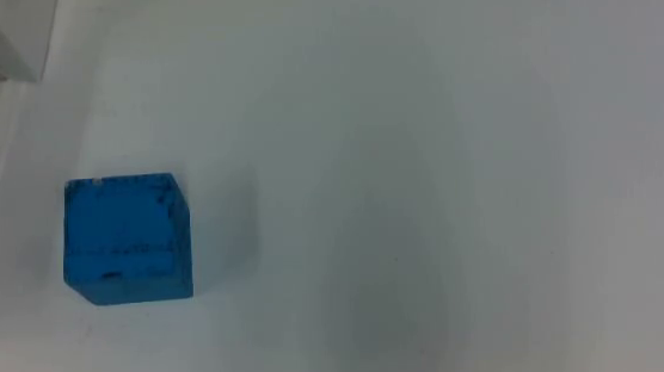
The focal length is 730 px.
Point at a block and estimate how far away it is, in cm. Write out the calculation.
Location: (129, 240)
Endpoints: (64, 243), (190, 235)
Size in the image = √((190 - 64)² + (243 - 235)²) = 126 px
Physical size ≈ 6.2 cm
Depth = focal length × physical size / size in the image = 730 × 6.2 / 126 = 35.9 cm
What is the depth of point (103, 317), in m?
0.370
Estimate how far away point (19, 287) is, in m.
0.376
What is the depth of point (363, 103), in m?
0.406
